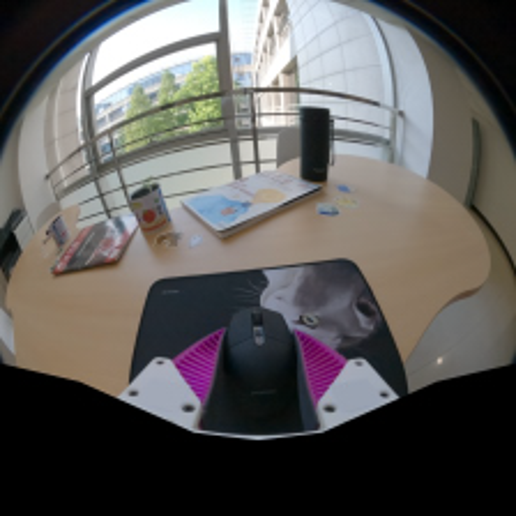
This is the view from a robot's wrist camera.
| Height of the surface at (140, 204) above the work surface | 2.8 inches |
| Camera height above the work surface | 7.9 inches |
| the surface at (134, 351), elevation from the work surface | 0.0 inches |
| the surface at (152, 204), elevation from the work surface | 2.4 inches |
